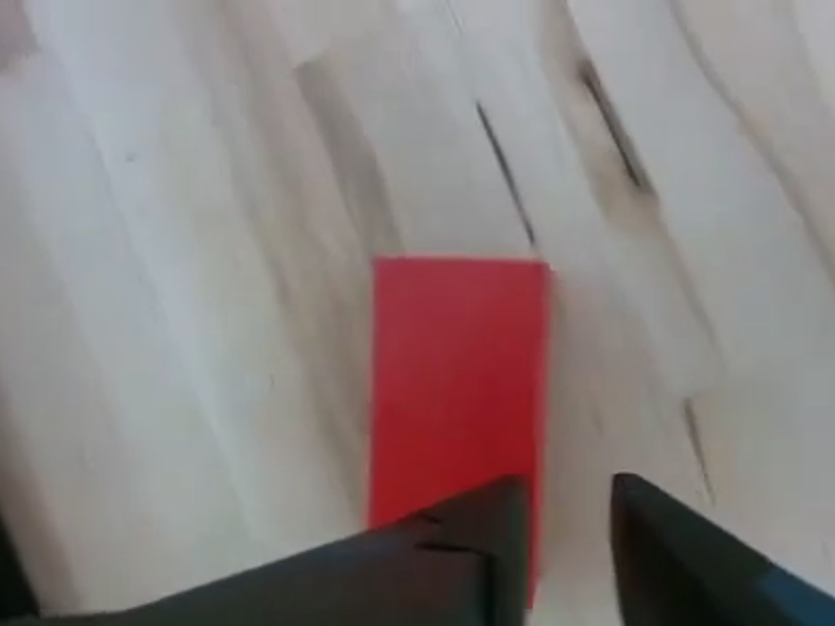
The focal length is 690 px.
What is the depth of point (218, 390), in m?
0.139
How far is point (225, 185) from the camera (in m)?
0.135
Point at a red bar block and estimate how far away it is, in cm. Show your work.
Location: (455, 392)
Edges: (371, 425), (545, 430)
Apparent size = sqrt((545 - 371)**2 + (430 - 425)**2) = 174 px
Real size ~ 2.6 cm
Depth = focal length * real size / apparent size = 690 * 2.6 / 174 = 10.3 cm
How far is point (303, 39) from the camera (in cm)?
13.1
